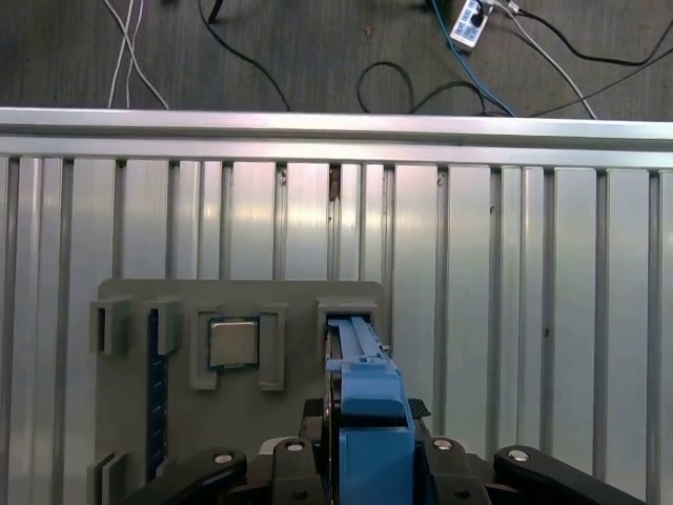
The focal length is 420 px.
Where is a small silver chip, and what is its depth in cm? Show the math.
Position in the image: (232, 337)
Edges: (209, 344), (257, 344)
Apparent size = 257 - 209 = 48 px
Physical size ~ 3.2 cm
Depth = focal length * physical size / apparent size = 420 * 3.2 / 48 = 28.0 cm
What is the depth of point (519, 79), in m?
1.161
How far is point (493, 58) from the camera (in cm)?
115.9
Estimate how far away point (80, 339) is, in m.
0.306
